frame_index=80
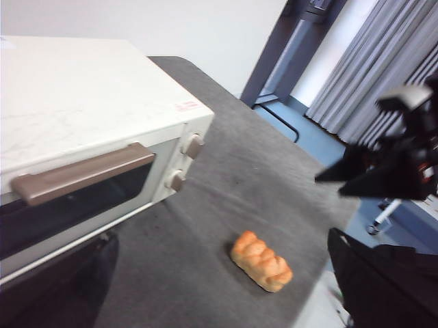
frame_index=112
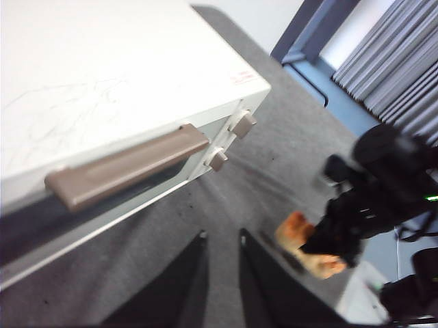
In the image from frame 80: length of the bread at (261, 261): 4.1 inches
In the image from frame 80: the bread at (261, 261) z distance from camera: 20.0 inches
